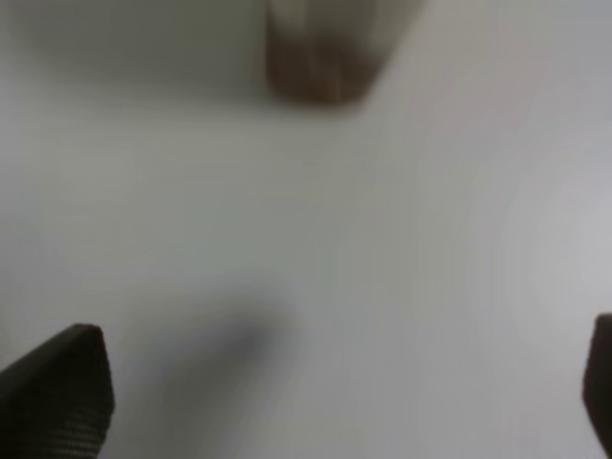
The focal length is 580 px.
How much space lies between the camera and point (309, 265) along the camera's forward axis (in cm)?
15.9

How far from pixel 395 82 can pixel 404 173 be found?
0.03 meters

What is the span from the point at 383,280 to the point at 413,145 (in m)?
0.04

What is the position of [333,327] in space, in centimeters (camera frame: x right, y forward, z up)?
(0.6, 15.7, -2.6)

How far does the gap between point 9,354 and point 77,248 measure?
0.03 m

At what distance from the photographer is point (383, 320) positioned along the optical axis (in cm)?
15.9

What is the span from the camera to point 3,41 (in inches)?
6.14

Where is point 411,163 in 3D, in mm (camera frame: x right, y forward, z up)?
(29, 166, 20)

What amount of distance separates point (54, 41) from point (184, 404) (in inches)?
4.05

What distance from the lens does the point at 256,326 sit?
6.10 inches

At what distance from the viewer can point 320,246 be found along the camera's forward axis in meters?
0.16

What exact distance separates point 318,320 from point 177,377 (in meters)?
0.04

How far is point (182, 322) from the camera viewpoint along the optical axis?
0.501 ft

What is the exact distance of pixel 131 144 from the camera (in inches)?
6.18

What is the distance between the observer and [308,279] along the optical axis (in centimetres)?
15.8

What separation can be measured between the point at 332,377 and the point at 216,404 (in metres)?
0.03

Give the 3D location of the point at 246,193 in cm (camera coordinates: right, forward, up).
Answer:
(-1.8, 15.9, 1.1)

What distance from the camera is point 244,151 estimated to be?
0.16 meters
